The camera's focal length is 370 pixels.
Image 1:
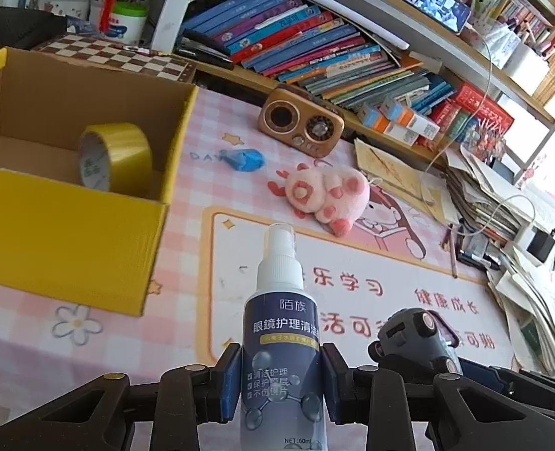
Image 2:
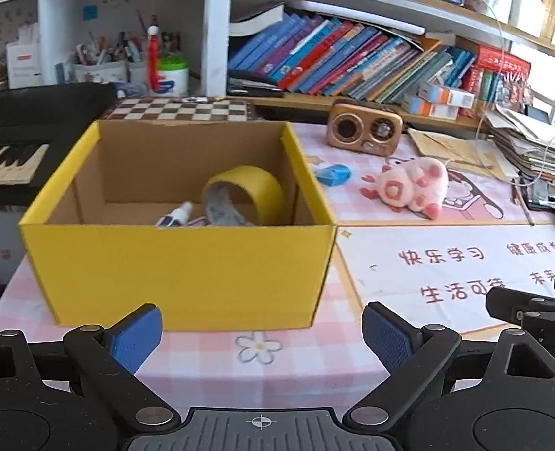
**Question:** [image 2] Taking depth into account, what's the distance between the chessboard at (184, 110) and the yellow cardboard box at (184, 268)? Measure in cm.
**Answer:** Approx. 46.8 cm

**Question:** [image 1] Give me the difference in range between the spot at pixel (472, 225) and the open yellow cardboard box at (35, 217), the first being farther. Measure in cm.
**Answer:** Approx. 52.2 cm

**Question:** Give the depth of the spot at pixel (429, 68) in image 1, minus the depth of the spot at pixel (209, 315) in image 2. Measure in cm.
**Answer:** 53.2 cm

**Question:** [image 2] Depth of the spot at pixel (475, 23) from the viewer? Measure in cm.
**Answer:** Approx. 75.9 cm

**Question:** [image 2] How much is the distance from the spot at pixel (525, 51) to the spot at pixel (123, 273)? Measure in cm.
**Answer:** Approx. 129.3 cm

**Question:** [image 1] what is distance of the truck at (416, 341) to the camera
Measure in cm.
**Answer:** Approx. 19.0 cm

